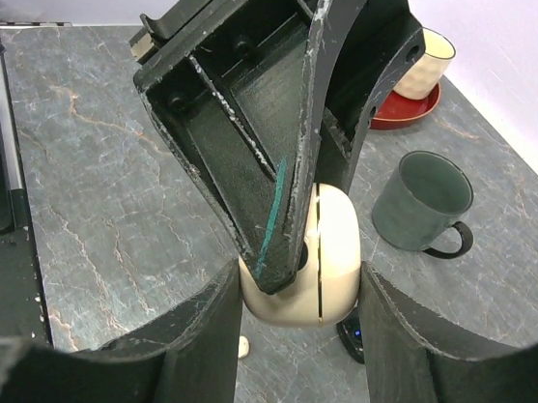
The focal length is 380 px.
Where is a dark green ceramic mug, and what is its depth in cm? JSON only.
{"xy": [419, 212], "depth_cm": 39.5}
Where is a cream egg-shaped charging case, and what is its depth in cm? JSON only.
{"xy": [321, 297], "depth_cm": 13.0}
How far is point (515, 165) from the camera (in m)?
0.626
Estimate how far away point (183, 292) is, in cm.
35.8
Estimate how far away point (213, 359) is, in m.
0.093
